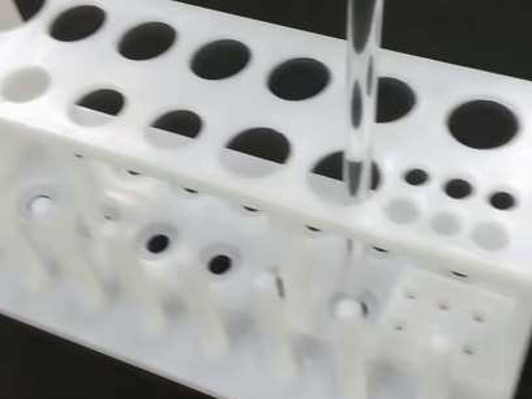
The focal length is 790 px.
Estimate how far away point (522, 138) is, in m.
0.23
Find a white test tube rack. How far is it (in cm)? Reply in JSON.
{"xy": [192, 175], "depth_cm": 23.5}
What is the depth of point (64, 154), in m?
0.26
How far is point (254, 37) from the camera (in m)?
0.27
